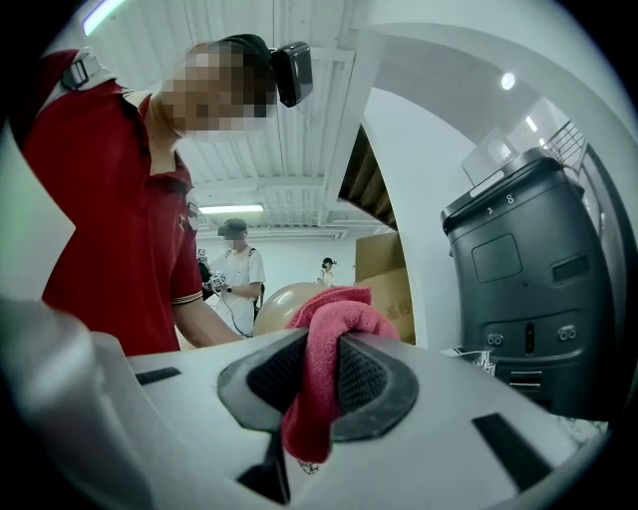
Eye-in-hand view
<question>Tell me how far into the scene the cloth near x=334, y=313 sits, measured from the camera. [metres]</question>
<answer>0.10 metres.</answer>
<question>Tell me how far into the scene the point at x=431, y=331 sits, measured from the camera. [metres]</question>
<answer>0.56 metres.</answer>
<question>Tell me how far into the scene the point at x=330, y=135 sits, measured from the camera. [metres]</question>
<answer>1.44 metres.</answer>
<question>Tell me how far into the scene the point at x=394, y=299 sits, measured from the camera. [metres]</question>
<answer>0.83 metres.</answer>
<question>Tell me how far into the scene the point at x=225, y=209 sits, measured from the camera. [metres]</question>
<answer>2.25 metres.</answer>
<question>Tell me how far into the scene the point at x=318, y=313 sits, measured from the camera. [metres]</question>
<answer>0.10 metres.</answer>
